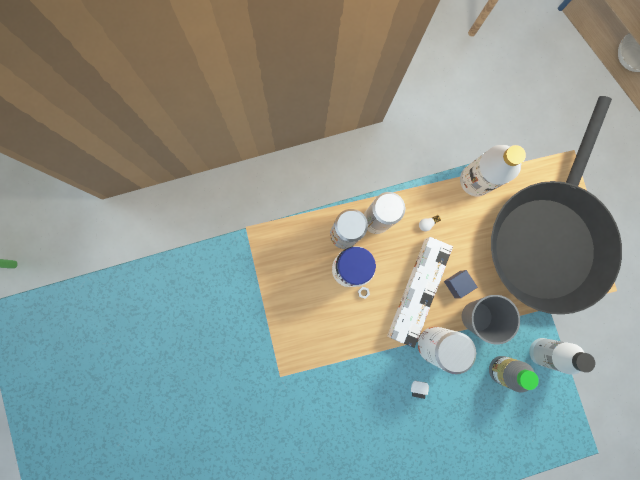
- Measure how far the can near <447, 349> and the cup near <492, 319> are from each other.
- I get 17.0 centimeters.
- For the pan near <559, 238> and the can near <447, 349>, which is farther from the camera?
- I think the pan.
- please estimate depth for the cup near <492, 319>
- Approximately 87.5 centimeters.
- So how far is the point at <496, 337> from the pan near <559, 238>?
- approx 23.9 centimeters
